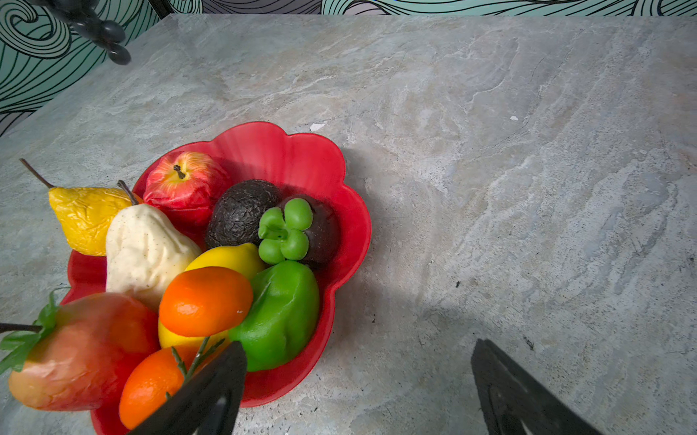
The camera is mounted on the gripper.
How much left-right adjustment before the fingers are lined up with the avocado located at (250, 197)?
Answer:
88 millimetres to the left.
how to center the jaws on the red scalloped fruit bowl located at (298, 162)? left or right, up or down, how much
Answer:
59 millimetres to the left; 18 millimetres up.
The gripper tips — how far from the yellow fruit located at (240, 259)?
Answer:
Around 124 millimetres.
How far forward, along the gripper's axis, is the red scalloped fruit bowl from the tips of the jaws?
Answer:
Around 190 millimetres.
How much approach distance remains between the fingertips and the avocado located at (250, 197)?
Answer:
Around 130 millimetres.
